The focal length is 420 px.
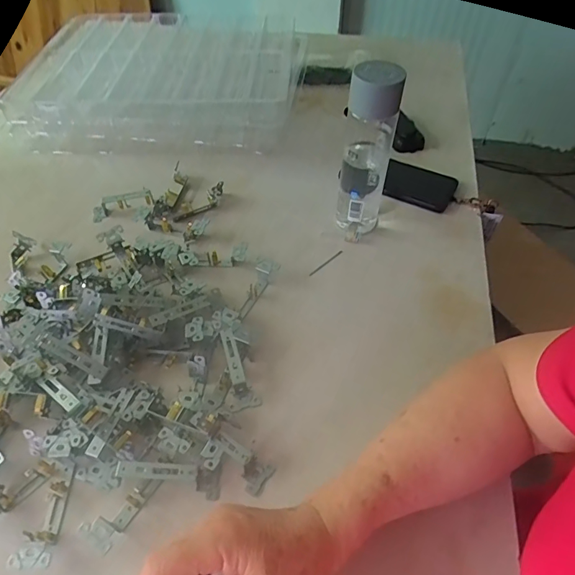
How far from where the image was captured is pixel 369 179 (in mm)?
556

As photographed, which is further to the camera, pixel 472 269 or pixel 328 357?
pixel 472 269

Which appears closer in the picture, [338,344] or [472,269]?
[338,344]

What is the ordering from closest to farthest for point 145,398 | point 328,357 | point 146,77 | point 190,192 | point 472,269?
point 145,398
point 328,357
point 472,269
point 190,192
point 146,77

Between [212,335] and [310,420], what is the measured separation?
141mm

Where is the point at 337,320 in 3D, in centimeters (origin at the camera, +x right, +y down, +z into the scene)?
(5.8, 3.9, 49.4)

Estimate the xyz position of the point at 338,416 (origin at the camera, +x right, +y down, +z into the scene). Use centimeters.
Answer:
(5.0, 12.7, 41.1)

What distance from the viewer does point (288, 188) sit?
656mm

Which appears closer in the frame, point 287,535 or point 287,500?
point 287,535

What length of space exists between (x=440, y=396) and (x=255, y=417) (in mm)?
179

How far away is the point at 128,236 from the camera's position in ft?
1.955

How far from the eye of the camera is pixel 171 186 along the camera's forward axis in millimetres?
647

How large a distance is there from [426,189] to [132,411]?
0.503 meters

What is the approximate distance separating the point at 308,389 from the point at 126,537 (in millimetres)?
210

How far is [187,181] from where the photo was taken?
65.6cm

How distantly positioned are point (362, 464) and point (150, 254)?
1.192 ft

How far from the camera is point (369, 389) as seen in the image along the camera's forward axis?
0.426m

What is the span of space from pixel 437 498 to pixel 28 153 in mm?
759

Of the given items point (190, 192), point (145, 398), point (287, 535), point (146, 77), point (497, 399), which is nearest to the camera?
point (287, 535)

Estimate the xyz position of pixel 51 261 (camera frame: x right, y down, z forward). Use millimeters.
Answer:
(-308, -33, 553)

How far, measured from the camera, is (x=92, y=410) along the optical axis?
1.265 ft

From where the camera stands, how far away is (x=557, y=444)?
344 mm

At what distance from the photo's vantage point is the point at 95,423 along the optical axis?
39.5 centimetres
